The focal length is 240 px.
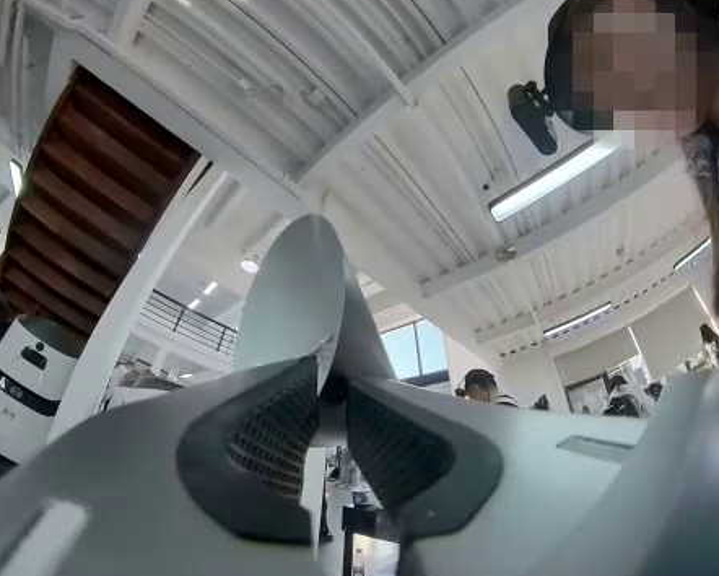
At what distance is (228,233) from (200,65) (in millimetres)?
6141

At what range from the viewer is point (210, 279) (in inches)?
257.81

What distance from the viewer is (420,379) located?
6.628 m

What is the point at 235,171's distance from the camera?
141.8 cm

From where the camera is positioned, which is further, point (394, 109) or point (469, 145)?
point (469, 145)

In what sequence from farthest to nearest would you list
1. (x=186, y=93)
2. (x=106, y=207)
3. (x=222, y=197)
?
(x=222, y=197), (x=106, y=207), (x=186, y=93)

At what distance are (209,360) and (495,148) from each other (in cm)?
686.2

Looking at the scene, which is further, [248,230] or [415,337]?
[415,337]

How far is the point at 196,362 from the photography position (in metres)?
5.313

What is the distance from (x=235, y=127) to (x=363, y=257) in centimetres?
148.4

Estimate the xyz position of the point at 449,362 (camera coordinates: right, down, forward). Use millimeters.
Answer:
(2261, 1885, 6081)

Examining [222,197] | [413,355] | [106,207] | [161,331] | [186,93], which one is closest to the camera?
[186,93]

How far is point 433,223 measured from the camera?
84.98 inches

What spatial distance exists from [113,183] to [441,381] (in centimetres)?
712.6

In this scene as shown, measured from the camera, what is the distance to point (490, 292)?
10.266 ft

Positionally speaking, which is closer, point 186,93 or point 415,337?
point 186,93

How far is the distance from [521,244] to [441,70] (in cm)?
187.2

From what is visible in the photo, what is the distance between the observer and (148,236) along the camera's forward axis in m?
1.568

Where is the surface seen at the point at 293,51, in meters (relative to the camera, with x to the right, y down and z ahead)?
(-0.363, -1.388, 1.009)

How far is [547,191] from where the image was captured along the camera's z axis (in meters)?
1.470

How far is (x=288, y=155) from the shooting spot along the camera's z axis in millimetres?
1586

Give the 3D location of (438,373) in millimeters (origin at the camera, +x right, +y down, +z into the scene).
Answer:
(2067, 2262, 6362)

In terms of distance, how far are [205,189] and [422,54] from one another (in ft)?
5.137
